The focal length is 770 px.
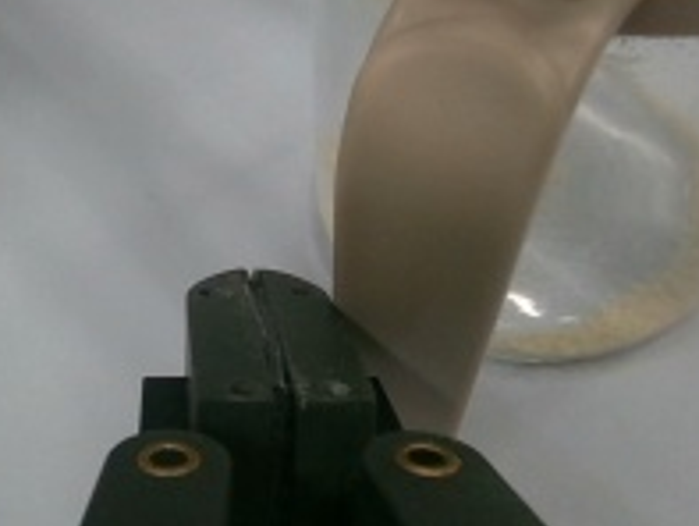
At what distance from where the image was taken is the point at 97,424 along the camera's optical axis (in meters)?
0.141

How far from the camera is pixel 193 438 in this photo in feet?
0.233

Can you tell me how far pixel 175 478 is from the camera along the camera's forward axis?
0.065 metres

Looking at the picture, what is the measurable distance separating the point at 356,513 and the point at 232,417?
0.049ft

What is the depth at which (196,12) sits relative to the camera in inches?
8.06

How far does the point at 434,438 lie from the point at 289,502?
0.052 feet

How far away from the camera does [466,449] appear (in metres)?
0.075

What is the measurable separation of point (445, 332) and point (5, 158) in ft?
0.436

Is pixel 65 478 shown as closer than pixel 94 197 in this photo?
Yes

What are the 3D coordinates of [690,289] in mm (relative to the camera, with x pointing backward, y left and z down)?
(-158, -61, 5)

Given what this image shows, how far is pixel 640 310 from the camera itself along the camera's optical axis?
0.510 ft

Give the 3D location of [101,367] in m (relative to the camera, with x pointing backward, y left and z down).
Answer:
(-0.148, 0.050, 0.021)

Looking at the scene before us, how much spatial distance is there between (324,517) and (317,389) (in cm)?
1.3

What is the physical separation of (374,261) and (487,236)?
17 mm

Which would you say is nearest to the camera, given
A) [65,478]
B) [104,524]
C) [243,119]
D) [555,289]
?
[104,524]

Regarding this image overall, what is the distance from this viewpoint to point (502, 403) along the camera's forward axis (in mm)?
145

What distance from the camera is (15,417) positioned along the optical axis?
0.142 m

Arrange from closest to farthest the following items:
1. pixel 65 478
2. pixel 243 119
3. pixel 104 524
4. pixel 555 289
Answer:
pixel 104 524 < pixel 65 478 < pixel 555 289 < pixel 243 119

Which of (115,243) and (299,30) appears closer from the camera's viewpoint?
(115,243)

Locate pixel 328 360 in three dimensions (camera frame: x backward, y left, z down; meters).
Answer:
(-0.083, 0.003, 0.010)

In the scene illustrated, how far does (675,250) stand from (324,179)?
6.8cm

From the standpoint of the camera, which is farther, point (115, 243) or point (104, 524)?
point (115, 243)

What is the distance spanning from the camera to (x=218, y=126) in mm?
183
